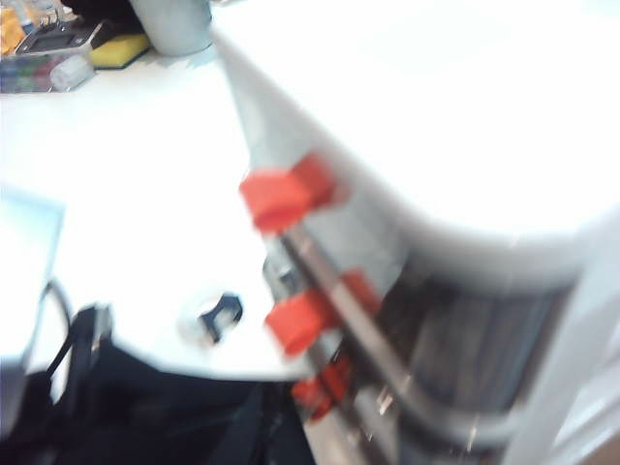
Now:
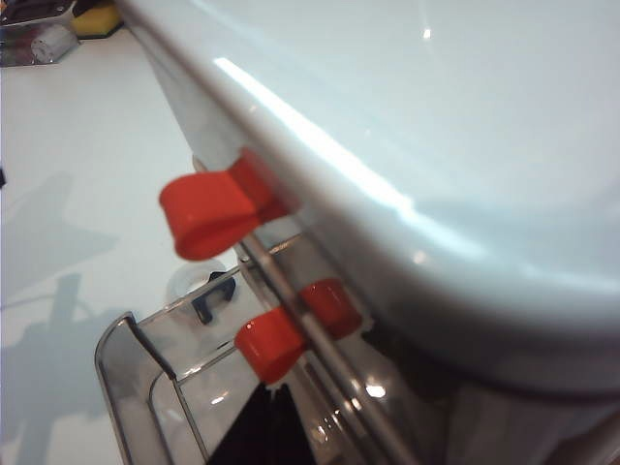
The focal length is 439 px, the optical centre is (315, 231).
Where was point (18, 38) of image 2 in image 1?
[38, 67]
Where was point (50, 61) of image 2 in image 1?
[67, 89]
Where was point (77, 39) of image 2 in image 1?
[94, 69]
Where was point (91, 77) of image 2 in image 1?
[107, 106]
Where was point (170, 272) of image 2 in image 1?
[181, 293]
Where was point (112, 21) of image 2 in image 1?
[127, 54]
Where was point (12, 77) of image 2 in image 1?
[28, 103]
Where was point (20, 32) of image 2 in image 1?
[40, 61]
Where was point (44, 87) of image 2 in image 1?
[60, 114]
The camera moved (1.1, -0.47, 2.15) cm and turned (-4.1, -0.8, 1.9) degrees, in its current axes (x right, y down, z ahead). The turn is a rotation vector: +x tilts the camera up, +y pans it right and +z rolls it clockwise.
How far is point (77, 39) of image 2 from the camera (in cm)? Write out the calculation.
Match in image 1: (94, 69)
Lens distortion: small
With the camera's turn undone = (94, 69) rotated by (4.1, 0.8, -1.9) degrees = (89, 41)
Shift in x = 89 - 77 = 12 px
Pixels from centre = 89 - 315 = -226 px
Depth = (focal length × move right - pixels from centre × move ahead) / shift = (439 × 1.1 - (-226) × 2.15) / 12 = (482.9 - (-485.9)) / 12 = 968.8 / 12 = 80.7 cm
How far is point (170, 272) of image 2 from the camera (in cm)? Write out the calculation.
Match in image 1: (181, 293)
Lens distortion: small
With the camera's turn undone = (181, 293) rotated by (4.1, 0.8, -1.9) degrees = (190, 265)
Shift in x = 190 - 170 = 20 px
Pixels from centre = 190 - 315 = -125 px
Depth = (focal length × move right - pixels from centre × move ahead) / shift = (439 × 1.1 - (-125) × 2.15) / 20 = (482.9 - (-268.75)) / 20 = 751.65 / 20 = 37.6 cm
